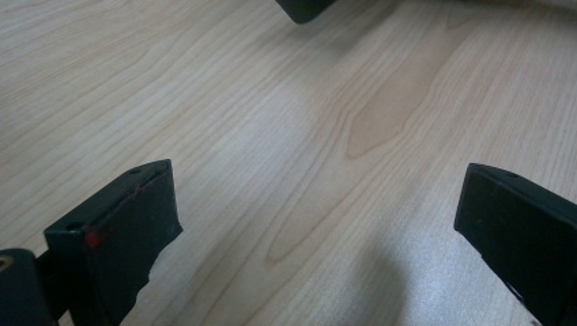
<question>Which lies at a shorter distance from the camera: pixel (x=89, y=37) or pixel (x=259, y=181)? Reply in plain English.</question>
<answer>Pixel (x=259, y=181).</answer>
<question>For this image, is pixel (x=404, y=109) less than 110 mm away from the camera? Answer yes or no.</question>
<answer>no</answer>
<question>Pixel (x=389, y=18) from pixel (x=445, y=102), distance in mm? Reply in plain English.</question>
<answer>Estimated: 77 mm.</answer>
<question>Camera-wise, pixel (x=336, y=118) or pixel (x=136, y=266), which is closer? Reply in plain English.</question>
<answer>Pixel (x=136, y=266) is closest.</answer>
<question>For this image, determine the depth of pixel (x=389, y=18). I need it in mm. Reply in plain English.</question>
<answer>196 mm.</answer>
<question>In three-dimensional space, how far apart are pixel (x=89, y=37) and pixel (x=136, y=266) in mm? Reply in plain English.</question>
<answer>They're about 167 mm apart.</answer>
